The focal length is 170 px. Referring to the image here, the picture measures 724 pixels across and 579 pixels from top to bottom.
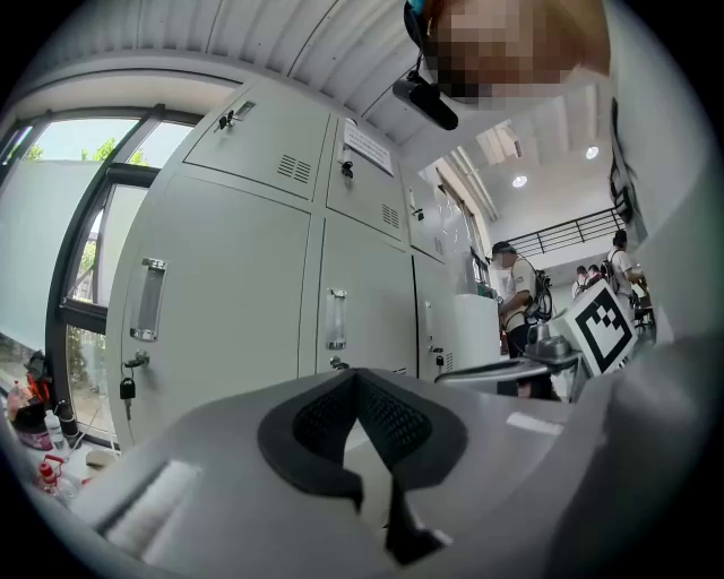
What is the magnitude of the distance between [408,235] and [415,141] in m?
1.620

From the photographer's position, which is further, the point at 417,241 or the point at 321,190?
the point at 417,241

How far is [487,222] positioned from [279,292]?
7.831 meters

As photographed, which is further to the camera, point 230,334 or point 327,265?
point 327,265

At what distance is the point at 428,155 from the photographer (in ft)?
4.520

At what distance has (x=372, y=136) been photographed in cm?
124.2

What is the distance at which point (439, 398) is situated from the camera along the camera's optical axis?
0.067m

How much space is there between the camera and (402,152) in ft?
4.916

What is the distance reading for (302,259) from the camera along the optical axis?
0.943 ft

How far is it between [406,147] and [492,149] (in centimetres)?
440.6

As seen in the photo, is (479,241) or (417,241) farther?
(479,241)

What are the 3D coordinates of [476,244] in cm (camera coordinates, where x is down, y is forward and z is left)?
(-147.4, 514.9, -404.4)

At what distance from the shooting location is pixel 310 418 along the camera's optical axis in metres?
0.063

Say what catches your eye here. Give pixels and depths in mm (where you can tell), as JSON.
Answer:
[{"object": "grey locker bank", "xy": [227, 283], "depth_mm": 207}, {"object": "key", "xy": [126, 389]}]

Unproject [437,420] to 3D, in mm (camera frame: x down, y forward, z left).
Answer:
(51, 52, -29)

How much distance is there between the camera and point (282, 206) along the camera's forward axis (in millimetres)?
278

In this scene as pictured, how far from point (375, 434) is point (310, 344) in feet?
0.682

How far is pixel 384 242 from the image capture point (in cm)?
43.6
